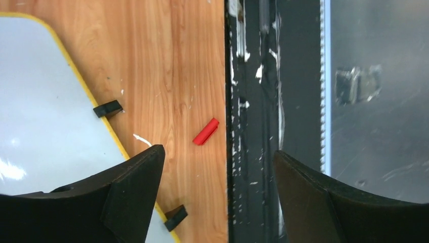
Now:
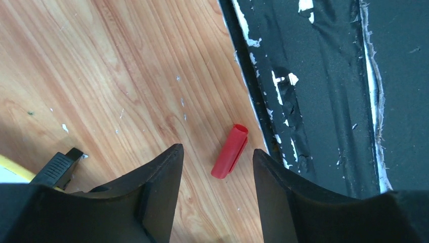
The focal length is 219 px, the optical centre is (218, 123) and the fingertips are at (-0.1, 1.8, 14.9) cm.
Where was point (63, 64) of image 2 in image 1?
[142, 61]
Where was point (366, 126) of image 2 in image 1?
[276, 139]
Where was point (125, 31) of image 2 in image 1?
[180, 58]
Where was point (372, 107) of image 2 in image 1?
[279, 129]
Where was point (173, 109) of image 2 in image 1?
[186, 100]
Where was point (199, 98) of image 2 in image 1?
[201, 99]
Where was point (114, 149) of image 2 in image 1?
[142, 112]
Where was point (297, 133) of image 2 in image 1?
[243, 133]
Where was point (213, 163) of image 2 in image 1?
[195, 136]
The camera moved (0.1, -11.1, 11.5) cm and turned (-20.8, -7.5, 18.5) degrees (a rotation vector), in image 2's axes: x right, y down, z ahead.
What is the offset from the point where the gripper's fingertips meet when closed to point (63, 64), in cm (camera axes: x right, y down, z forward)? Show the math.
Same point in image 1: (142, 61)
Lens distortion: small
With the camera's turn undone = (142, 61) rotated by (20.8, 7.5, -18.5) degrees = (132, -4)
Parallax in x = 132 - 63 = 69 px
Pixels from centre = 132 - 218 = -86 px
Depth = (focal length * move right - pixels from centre * move ahead) / parallax = (219 * 0.1 - (-86) * 11.5) / 69 = (21.9 - (-989)) / 69 = 1010.9 / 69 = 14.7 cm
Right of the camera ≈ -10.6 cm
Down from the camera ≈ -4.0 cm
From the fingertips = (right, down, depth) - fingertips = (-10.6, -4.0, 14.7) - (-0.1, 1.8, 14.9) = (-10.5, -5.8, -0.2) cm
Between the fingers? no
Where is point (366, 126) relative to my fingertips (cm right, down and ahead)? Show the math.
Same point in image 1: (276, 139)
Lens distortion: small
With the camera's turn undone = (276, 139) rotated by (20.8, 7.5, -18.5) degrees = (301, 31)
Parallax in y = 31 - 126 = -95 px
Pixels from centre = 31 - 123 = -92 px
Depth = (focal length * move down - pixels from centre * move ahead) / parallax = (219 * (-11.1) - (-92) * 11.5) / (-95) = (-2430.9 - (-1058)) / (-95) = -1372.9 / (-95) = 14.5 cm
Right of the camera ≈ 10.0 cm
Down from the camera ≈ 0.2 cm
From the fingertips = (right, down, depth) - fingertips = (10.0, 0.2, 14.5) - (-0.1, 1.8, 14.9) = (10.1, -1.6, -0.4) cm
Between the fingers? no
